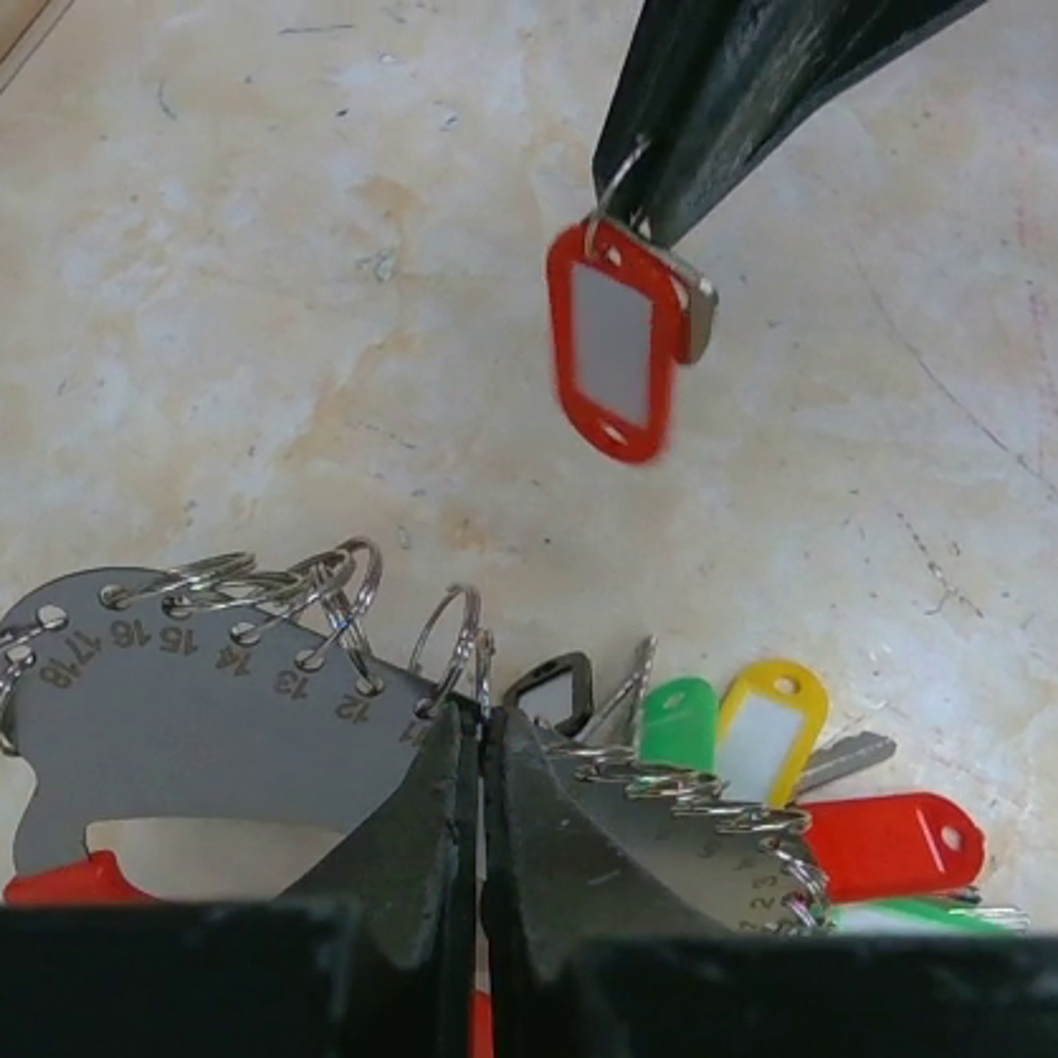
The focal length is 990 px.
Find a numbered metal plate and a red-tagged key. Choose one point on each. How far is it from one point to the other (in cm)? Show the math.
Numbered metal plate: at (145, 715), depth ≈ 15.8 cm
Red-tagged key: at (899, 846), depth ≈ 21.1 cm
Gap in the image plane ≈ 14.7 cm
Depth gap = 21.1 − 15.8 = 5.3 cm
Straight-line distance = √(gap in the image plane² + depth gap²) = √(14.7² + 5.3²) = 15.6 cm
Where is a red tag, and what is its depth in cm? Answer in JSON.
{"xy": [616, 297], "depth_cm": 13.3}
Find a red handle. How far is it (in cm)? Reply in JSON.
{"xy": [94, 879], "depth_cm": 17.0}
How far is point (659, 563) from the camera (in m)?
0.246
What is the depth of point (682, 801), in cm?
16.3
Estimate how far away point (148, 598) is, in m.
0.153
